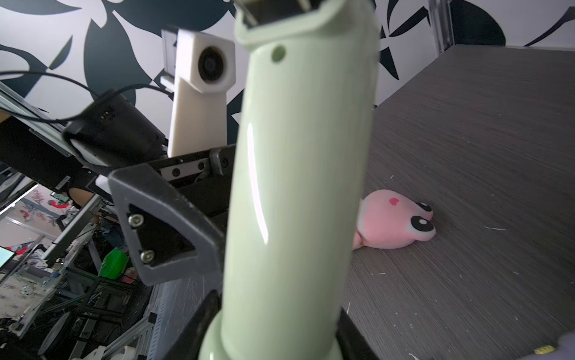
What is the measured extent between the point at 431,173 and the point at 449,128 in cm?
11.8

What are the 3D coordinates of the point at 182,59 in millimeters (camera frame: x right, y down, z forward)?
(-67, -71, 128)

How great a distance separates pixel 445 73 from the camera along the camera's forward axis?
0.583 meters

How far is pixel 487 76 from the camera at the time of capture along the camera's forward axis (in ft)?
1.648

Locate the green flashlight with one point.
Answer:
[297,186]

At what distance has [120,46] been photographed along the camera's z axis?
48.4 cm

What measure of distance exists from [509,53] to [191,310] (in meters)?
1.023

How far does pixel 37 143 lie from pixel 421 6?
1210 mm

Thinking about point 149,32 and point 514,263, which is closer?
point 514,263

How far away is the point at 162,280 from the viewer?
113mm

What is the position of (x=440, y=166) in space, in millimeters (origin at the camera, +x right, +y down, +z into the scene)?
(303, -24, 435)

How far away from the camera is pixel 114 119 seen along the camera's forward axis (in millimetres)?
170

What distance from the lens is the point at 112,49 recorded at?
48.3 centimetres

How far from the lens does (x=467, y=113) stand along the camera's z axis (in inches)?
18.55

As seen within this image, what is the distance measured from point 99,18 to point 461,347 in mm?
868

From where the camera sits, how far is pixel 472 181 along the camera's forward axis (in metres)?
0.385

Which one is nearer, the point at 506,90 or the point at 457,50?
the point at 506,90

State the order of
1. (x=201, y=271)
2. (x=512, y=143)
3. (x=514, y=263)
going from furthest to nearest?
(x=512, y=143), (x=514, y=263), (x=201, y=271)
